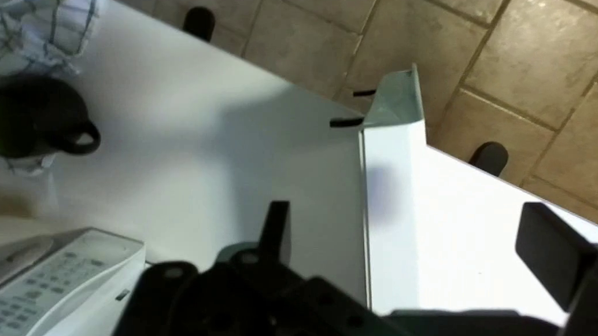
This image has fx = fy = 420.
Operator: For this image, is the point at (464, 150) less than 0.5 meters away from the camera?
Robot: no
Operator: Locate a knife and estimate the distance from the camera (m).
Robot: I can't answer that: there isn't a knife in the photo.
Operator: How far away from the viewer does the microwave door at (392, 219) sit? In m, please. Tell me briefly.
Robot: It's roughly 0.246 meters from the lens.
